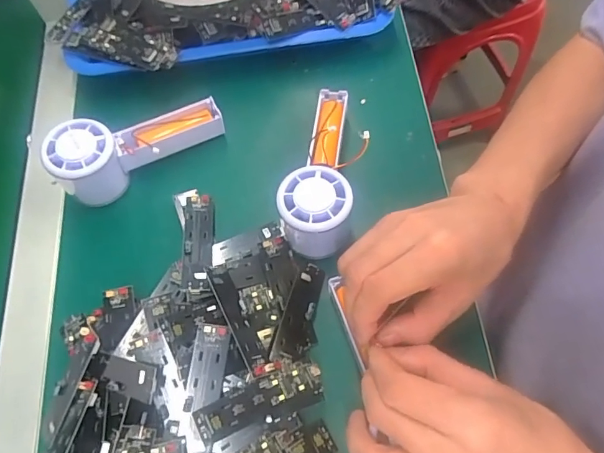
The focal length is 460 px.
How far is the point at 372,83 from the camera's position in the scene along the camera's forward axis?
0.46m

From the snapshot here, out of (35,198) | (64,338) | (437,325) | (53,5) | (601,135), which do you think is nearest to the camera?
(437,325)

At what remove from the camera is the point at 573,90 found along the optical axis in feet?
1.21

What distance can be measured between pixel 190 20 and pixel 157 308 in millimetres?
282

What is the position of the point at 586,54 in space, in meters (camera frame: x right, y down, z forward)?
(0.234, -0.142, 0.374)

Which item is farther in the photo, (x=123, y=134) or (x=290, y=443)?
(x=123, y=134)

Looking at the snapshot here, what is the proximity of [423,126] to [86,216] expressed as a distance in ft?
1.05

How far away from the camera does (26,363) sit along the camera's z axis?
14.44 inches

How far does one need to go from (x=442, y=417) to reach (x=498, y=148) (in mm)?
212

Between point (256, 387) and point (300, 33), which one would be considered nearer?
point (256, 387)

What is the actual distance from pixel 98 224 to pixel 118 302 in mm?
89

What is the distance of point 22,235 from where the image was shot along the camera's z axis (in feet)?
1.30

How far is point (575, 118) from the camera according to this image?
1.175ft

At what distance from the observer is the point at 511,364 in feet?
1.25

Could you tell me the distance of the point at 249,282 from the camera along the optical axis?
369 millimetres

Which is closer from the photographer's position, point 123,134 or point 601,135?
point 601,135

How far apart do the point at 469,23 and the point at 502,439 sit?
80.8 centimetres

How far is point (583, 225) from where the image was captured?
0.33m

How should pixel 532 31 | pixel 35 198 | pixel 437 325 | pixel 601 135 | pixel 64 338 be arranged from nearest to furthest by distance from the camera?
pixel 437 325
pixel 601 135
pixel 64 338
pixel 35 198
pixel 532 31

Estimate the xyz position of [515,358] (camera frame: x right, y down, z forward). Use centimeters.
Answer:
(17.7, 10.9, 37.7)

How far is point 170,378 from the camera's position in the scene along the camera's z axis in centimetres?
32.5

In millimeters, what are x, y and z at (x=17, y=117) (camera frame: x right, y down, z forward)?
(-589, -225, 944)

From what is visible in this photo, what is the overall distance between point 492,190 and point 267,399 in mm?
217
